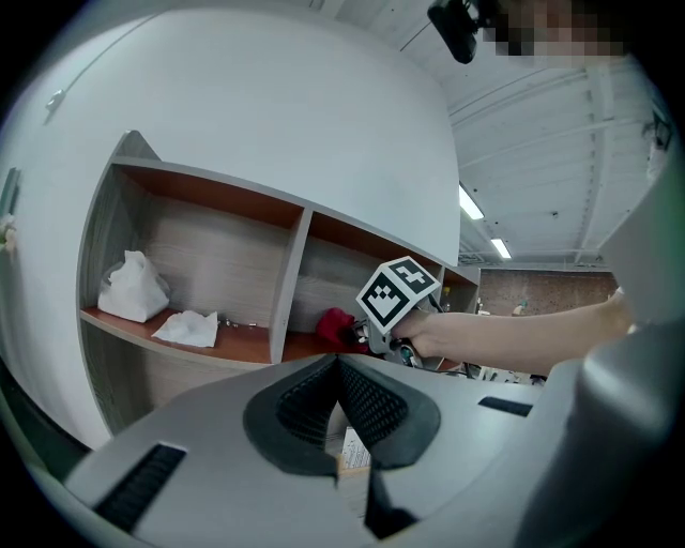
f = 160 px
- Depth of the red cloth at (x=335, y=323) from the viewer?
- 308 mm
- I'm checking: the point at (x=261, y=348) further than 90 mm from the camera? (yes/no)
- Yes
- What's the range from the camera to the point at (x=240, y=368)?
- 162 mm
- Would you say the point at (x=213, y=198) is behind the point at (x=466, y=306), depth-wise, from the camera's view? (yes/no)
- No
